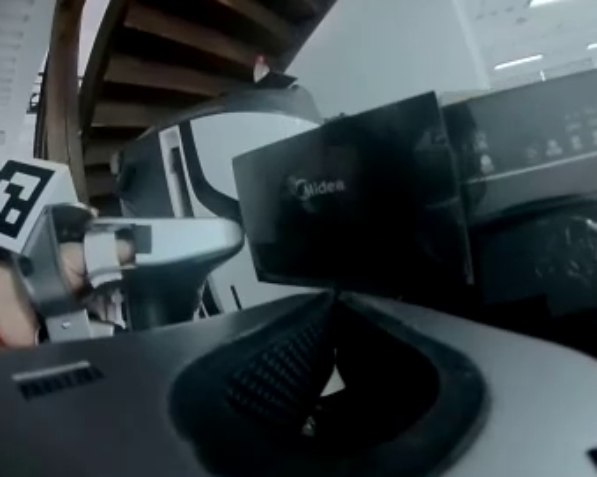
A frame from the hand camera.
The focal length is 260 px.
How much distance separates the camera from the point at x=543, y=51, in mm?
2447 mm
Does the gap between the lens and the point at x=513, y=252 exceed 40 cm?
No
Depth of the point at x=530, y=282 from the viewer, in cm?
21.6 cm
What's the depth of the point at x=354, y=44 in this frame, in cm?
143.3 cm
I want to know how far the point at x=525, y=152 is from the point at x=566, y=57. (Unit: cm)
554.5 cm
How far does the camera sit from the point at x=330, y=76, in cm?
158.4 cm
